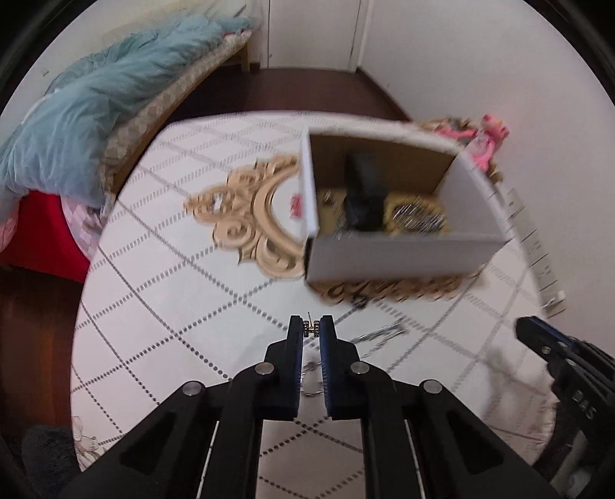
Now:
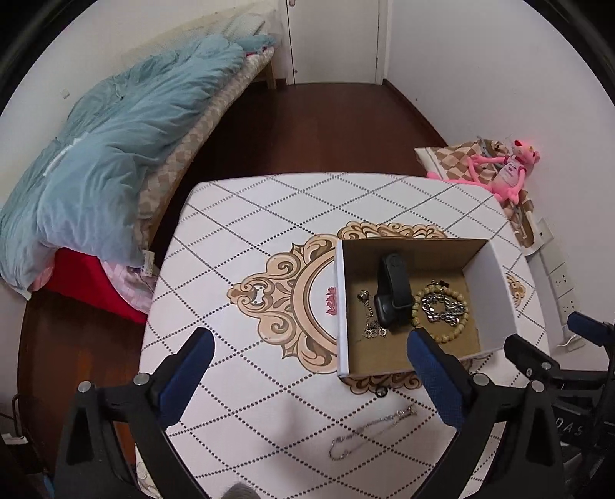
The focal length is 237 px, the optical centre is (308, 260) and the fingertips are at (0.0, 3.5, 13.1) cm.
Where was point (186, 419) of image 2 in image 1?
[122, 349]
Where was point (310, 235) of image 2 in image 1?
[275, 153]
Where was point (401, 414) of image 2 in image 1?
[389, 331]
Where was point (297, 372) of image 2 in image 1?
[255, 280]
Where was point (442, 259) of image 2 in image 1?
[413, 175]
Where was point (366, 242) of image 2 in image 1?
[334, 143]
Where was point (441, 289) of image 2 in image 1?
[414, 201]
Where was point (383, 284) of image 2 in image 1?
[352, 186]
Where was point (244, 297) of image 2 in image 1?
[201, 205]
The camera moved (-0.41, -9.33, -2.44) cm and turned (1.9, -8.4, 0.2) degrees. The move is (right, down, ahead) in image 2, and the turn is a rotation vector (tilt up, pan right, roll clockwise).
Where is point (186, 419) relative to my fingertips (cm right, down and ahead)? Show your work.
Match in image 1: (122, 349)
Lens distortion: too large to triangulate
Estimated depth ≈ 19.2 cm
Right of the camera ≈ -13.6 cm
Down from the camera ≈ 17.7 cm
From the fingertips = (right, down, depth) − fingertips = (-13.6, 17.7, 19.2) − (0.0, 3.5, 13.1) = (-13.6, 14.2, 6.1) cm
If I closed now, would that point be between the fingertips? no
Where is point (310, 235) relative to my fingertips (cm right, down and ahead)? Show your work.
Match in image 1: (275, 153)
Lens distortion: too large to triangulate
Estimated depth ≈ 30.9 cm
Right of the camera = (x − centre x) × depth ÷ focal length = (310 − 308) × 30.9 ÷ 237 = 0.3 cm
Down from the camera = (y − centre y) × depth ÷ focal length = (235 − 260) × 30.9 ÷ 237 = -3.3 cm
From the fingertips = (right, down, depth) − fingertips = (0.3, -3.3, 30.9) − (0.0, 3.5, 13.1) = (0.3, -6.8, 17.8) cm
If I closed now, would that point be between the fingertips? no
